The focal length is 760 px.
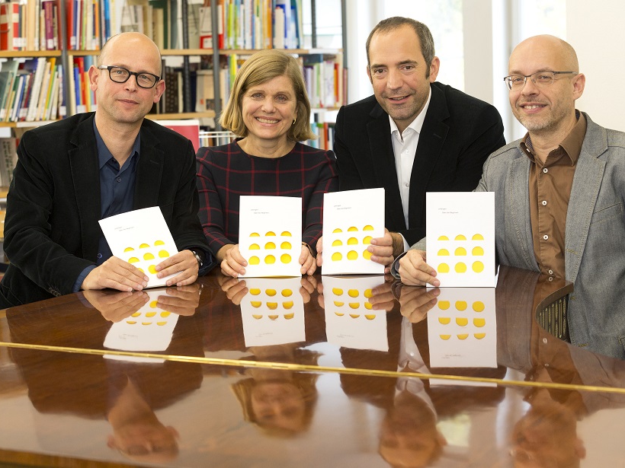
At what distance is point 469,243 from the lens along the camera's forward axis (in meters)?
2.23

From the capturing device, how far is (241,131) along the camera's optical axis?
316cm

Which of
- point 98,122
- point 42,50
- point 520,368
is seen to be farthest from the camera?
point 42,50

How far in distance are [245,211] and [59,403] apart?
1205 mm

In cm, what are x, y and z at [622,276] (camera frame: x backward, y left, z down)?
(-235, -96, 13)

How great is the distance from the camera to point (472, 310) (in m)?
1.96

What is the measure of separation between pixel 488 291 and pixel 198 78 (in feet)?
14.2

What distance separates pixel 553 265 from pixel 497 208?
11.3 inches

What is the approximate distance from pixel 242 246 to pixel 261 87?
0.81 meters

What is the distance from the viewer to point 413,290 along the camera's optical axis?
2212 mm

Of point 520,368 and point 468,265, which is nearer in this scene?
point 520,368

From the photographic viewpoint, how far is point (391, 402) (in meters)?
1.32

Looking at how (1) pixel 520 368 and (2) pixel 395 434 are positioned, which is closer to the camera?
(2) pixel 395 434

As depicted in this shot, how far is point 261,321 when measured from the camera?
1.93 metres

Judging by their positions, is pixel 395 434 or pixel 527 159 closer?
pixel 395 434

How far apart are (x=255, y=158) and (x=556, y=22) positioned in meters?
3.86

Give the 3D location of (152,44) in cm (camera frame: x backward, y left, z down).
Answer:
(-284, 60, -71)

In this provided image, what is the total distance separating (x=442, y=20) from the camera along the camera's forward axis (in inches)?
267

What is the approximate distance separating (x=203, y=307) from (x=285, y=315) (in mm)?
258

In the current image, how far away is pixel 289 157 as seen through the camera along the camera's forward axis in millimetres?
3077

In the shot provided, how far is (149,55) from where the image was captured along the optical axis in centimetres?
279

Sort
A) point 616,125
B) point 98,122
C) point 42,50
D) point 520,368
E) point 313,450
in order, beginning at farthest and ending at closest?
point 42,50, point 616,125, point 98,122, point 520,368, point 313,450

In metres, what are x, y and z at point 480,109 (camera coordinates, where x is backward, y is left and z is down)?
(-3.16, -0.70, -0.52)
